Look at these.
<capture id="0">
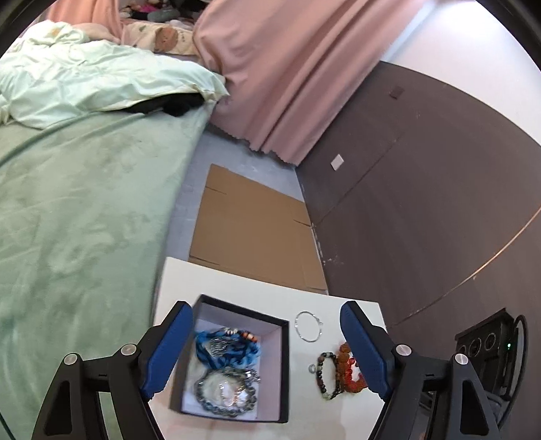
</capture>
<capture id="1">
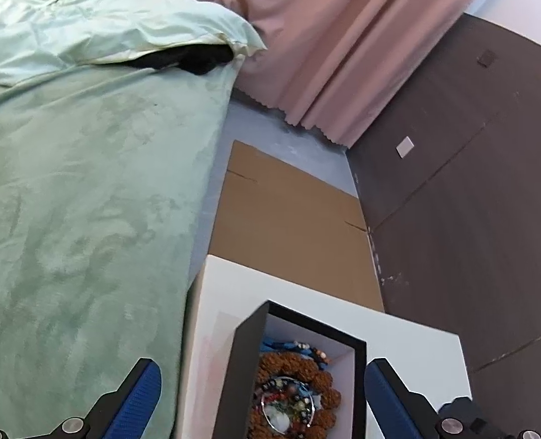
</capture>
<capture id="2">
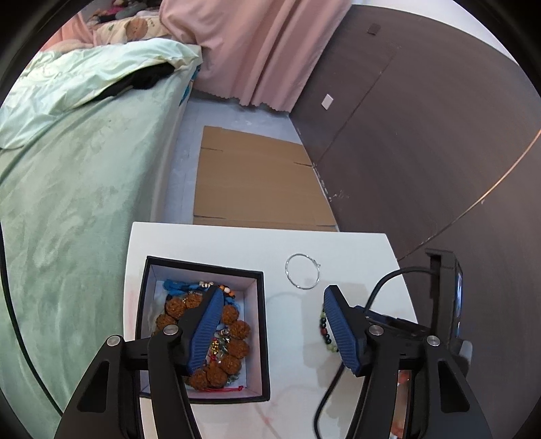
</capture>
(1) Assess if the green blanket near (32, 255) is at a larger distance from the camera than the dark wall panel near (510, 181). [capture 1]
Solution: no
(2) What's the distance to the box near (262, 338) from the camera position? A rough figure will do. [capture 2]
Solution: 15cm
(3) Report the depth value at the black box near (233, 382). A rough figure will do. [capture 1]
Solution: 20cm
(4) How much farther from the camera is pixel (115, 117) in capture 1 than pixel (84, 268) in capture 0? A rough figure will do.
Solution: 18cm
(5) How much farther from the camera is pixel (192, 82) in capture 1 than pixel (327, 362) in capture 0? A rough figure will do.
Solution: 27cm
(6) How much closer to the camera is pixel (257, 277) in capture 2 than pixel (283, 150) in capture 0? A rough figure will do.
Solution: 142cm
